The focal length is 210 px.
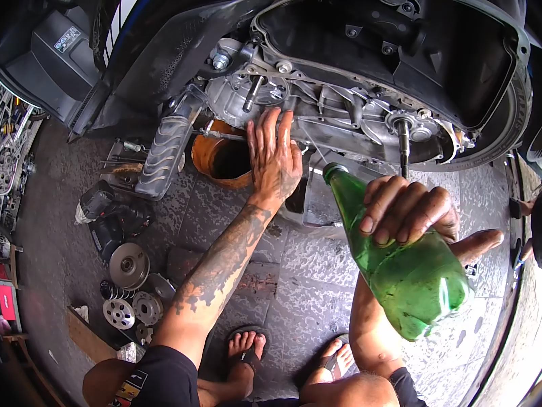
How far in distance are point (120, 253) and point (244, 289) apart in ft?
1.231

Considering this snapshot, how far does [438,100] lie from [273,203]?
289mm

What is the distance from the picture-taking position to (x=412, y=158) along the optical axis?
326 millimetres

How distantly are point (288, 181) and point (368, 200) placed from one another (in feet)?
0.614

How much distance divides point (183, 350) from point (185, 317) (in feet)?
0.156

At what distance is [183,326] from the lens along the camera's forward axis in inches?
8.24

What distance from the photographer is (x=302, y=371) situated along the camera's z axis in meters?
0.437

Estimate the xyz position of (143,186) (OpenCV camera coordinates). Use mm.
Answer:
(-106, -14, 150)

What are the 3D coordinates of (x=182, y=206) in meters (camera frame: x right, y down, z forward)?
(-0.259, 0.009, 0.572)

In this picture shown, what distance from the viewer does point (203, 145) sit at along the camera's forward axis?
0.549 meters

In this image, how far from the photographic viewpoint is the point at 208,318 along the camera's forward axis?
24.5 cm

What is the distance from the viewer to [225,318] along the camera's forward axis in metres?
0.490

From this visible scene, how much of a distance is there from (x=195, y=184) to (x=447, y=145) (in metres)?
0.627

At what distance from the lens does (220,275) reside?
0.871 ft

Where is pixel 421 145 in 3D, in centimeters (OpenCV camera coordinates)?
(28.1, -10.8, 30.4)

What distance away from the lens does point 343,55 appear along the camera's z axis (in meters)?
0.184

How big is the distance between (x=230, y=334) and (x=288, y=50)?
0.615 meters

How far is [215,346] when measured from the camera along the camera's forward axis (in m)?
0.461
